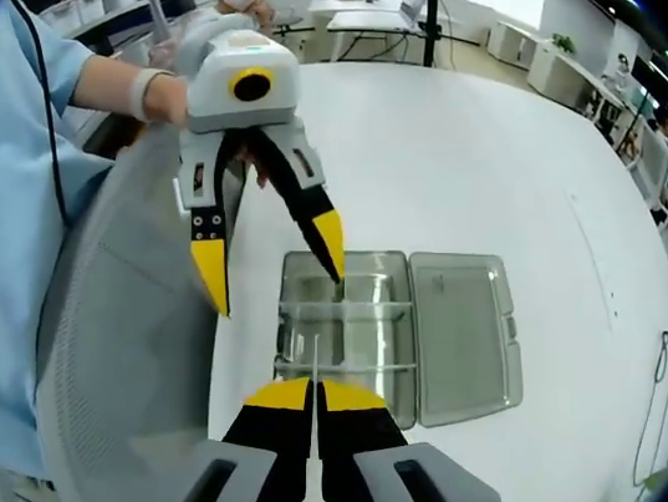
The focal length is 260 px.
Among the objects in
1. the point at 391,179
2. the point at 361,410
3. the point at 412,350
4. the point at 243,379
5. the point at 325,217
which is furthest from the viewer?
the point at 391,179

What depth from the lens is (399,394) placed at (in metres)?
0.213

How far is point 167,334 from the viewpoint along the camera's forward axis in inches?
9.50

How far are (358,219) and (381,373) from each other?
177 mm

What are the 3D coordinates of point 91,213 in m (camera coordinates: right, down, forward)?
(-0.236, -0.041, 0.174)

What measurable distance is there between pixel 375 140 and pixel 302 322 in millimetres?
303

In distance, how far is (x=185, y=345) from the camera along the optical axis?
0.257 metres

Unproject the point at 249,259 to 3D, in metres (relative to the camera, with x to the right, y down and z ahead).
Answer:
(-0.098, 0.010, 0.296)

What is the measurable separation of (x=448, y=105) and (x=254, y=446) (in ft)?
2.014

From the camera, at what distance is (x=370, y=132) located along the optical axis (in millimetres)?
407

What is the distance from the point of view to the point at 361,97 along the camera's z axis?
0.473m

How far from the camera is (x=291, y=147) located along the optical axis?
0.179 m

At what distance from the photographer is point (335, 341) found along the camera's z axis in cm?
24.6

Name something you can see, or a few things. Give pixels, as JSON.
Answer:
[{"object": "box", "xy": [290, 338]}]

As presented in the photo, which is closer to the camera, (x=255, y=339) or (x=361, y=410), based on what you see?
(x=361, y=410)

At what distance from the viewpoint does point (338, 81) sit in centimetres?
51.9

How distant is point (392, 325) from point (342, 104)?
1.378ft

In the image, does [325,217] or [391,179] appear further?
[391,179]
